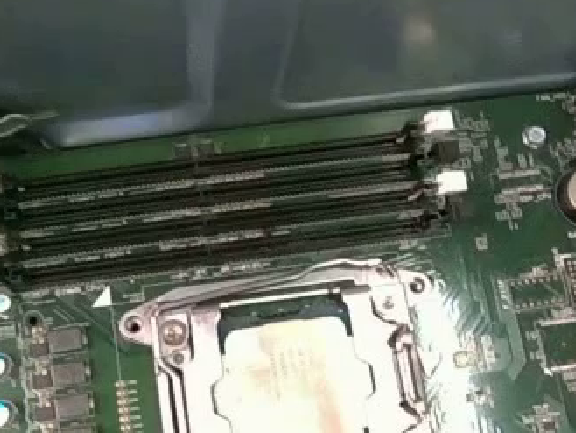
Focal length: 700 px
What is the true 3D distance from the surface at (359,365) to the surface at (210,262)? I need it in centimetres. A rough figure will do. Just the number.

6

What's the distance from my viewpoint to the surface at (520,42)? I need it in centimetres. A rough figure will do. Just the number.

23

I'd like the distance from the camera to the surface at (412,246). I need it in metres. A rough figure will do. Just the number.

0.24

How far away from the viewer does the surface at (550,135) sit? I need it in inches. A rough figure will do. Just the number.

10

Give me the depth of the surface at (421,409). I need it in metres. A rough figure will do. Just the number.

0.22

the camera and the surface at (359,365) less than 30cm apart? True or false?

True

